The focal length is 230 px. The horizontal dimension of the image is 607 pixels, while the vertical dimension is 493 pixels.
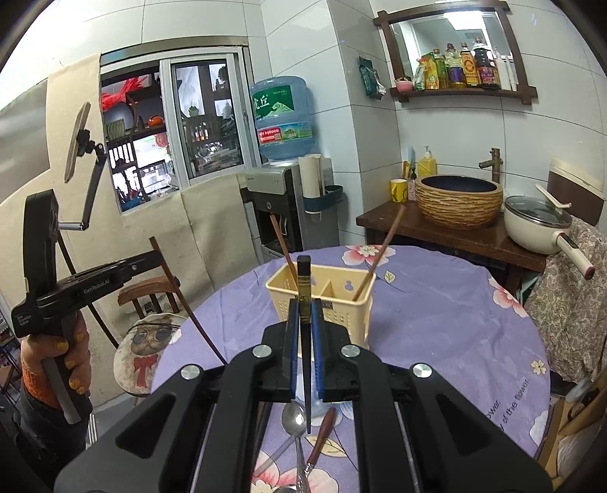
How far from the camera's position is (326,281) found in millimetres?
358

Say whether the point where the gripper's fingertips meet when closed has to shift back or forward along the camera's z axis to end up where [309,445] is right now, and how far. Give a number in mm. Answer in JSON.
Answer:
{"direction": "forward", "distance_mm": 97}

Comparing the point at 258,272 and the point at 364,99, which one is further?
the point at 364,99

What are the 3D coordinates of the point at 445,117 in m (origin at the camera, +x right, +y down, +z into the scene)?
(0.705, -0.629, 0.869)

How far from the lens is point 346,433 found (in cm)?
23.5

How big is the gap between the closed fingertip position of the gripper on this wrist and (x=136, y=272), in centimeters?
17.2

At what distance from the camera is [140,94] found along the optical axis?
807 millimetres

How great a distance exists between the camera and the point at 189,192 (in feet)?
3.24

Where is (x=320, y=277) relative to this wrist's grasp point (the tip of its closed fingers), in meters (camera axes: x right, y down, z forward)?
(0.026, 0.015, 0.232)

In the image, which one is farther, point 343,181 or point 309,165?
point 343,181

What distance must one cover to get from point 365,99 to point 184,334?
1.11m

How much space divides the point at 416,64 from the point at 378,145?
543mm

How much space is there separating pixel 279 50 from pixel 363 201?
3.160 feet

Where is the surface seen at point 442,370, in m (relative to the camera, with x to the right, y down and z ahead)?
(0.222, 0.200, 0.281)

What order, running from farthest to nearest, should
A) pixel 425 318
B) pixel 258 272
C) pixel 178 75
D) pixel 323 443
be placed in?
pixel 178 75 > pixel 258 272 > pixel 425 318 > pixel 323 443

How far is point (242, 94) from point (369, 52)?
0.71m

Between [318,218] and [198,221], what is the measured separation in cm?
57.1

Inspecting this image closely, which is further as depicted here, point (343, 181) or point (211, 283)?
point (211, 283)

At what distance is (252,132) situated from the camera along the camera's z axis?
1145mm

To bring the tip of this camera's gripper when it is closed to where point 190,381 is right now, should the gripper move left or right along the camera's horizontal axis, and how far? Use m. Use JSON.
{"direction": "left", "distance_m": 0.036}

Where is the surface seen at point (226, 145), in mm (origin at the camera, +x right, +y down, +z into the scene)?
(-411, -533, 1129)

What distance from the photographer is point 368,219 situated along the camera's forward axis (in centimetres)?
95.3

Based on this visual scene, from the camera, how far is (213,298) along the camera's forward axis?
0.58 meters

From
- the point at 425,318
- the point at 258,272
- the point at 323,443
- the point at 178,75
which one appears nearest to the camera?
the point at 323,443

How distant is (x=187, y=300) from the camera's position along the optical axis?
1.08 metres

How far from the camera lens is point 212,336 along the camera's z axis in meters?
0.45

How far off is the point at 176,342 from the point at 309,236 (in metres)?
0.76
